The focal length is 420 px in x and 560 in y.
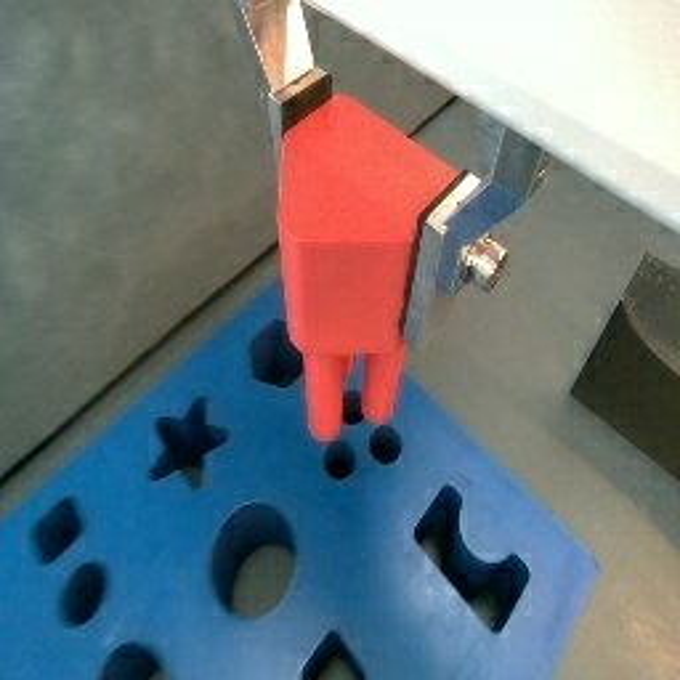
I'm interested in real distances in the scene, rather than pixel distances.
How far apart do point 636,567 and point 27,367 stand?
403mm

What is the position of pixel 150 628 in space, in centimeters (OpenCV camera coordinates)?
(-8.5, 10.0, 19.3)

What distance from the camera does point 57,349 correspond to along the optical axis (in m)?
0.294

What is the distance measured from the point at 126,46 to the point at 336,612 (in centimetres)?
33.4

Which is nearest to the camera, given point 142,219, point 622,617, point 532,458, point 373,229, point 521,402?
point 373,229

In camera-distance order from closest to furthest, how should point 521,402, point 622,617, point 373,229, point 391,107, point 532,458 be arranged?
point 373,229 < point 622,617 < point 532,458 < point 521,402 < point 391,107

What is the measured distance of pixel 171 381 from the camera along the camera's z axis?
10.26 inches

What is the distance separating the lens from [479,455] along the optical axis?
230 mm

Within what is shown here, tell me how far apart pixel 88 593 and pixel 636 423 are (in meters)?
0.341

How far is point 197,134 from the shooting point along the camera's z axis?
34.9 centimetres

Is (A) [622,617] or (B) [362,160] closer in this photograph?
(B) [362,160]

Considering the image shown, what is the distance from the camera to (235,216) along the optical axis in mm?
370

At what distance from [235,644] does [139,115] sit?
293 mm

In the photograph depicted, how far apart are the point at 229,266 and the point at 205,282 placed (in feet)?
0.080

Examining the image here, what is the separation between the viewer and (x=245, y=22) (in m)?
0.127

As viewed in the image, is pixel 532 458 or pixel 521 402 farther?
pixel 521 402

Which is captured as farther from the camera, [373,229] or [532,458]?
[532,458]

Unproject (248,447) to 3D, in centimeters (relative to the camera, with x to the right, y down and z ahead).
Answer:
(-4.7, 4.5, 23.6)

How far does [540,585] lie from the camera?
19.6 centimetres

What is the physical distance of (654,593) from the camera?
0.783 feet

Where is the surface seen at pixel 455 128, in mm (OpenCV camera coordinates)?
(143, -187, 481)

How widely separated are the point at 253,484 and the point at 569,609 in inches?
6.31

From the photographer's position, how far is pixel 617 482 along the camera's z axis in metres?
0.271
